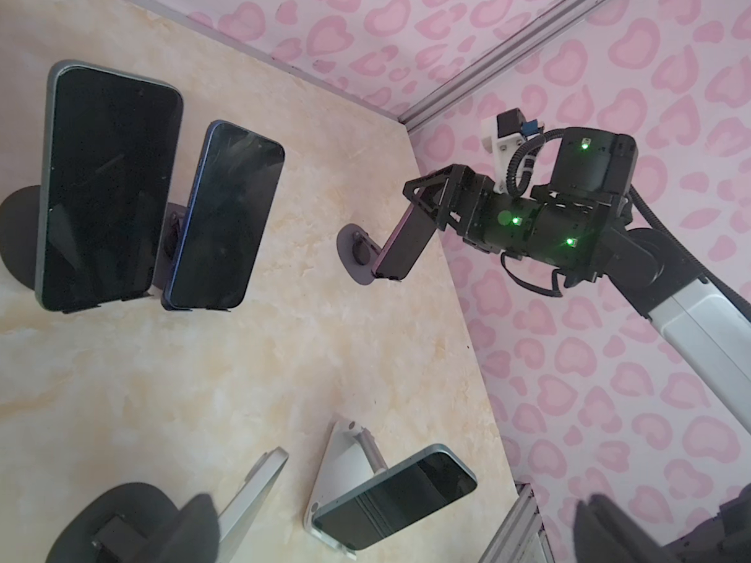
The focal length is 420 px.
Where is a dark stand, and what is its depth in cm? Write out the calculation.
Position in the image: (18, 212)
Edges: (13, 277), (18, 189)
Span in the image = sqrt((18 - 13)^2 + (277 - 189)^2) = 88 px
Physical span: about 6.1 cm
Depth = focal length * physical span / span in the image = 420 * 6.1 / 88 = 29.1 cm
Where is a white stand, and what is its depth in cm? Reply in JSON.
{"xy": [352, 462], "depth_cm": 46.6}
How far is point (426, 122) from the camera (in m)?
0.877
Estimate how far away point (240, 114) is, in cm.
49.0
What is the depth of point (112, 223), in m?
0.268
